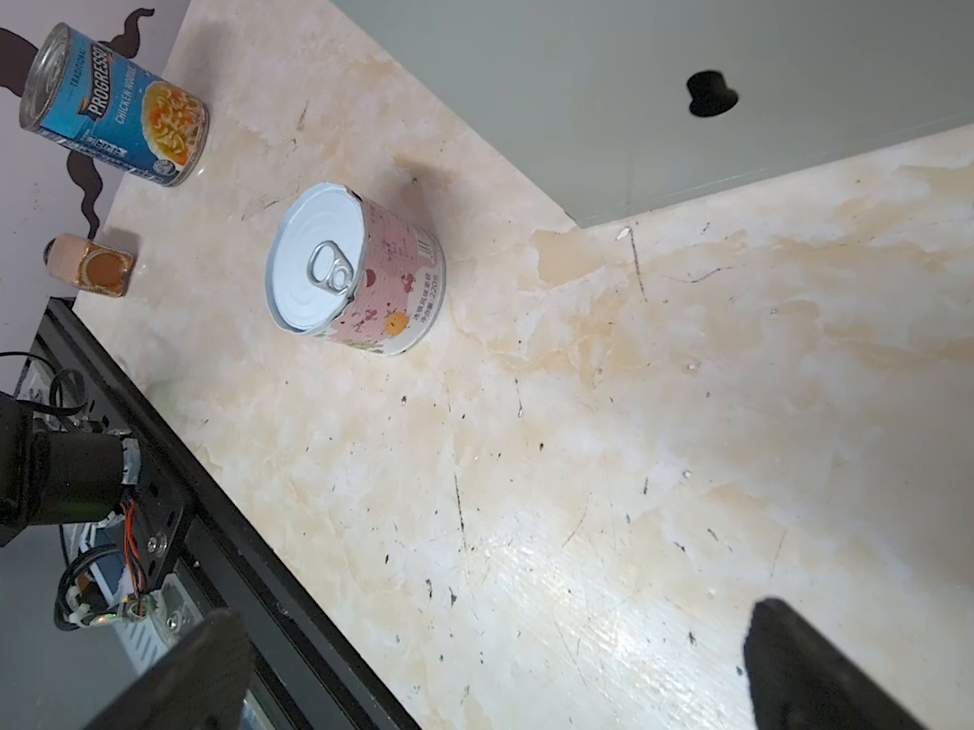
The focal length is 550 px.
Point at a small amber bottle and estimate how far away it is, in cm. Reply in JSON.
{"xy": [87, 265], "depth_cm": 49.8}
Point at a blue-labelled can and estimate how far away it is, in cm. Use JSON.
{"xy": [98, 104], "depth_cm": 43.5}
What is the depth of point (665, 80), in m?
0.166
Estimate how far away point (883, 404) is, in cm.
18.6
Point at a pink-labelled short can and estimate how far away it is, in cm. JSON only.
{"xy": [356, 268], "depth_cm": 26.0}
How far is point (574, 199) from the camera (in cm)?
23.5
